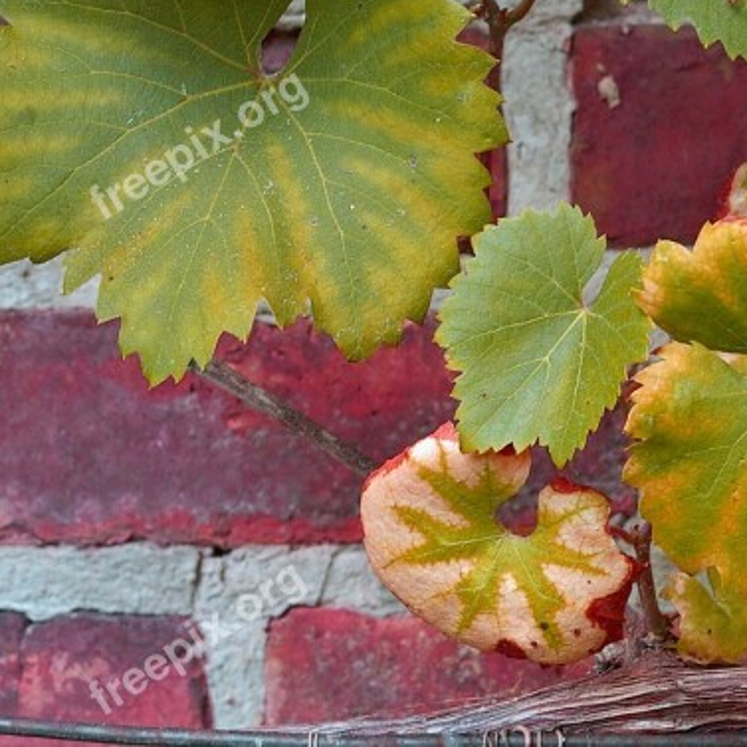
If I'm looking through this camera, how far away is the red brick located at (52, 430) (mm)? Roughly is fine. 650 mm
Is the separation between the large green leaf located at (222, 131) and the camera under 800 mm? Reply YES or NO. YES
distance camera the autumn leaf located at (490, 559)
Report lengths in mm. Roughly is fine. 538 mm
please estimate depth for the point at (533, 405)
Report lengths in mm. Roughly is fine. 527 mm
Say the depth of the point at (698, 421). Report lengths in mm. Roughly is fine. 511 mm
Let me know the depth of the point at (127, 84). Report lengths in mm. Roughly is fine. 550 mm
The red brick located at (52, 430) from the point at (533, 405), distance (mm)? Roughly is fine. 177 mm
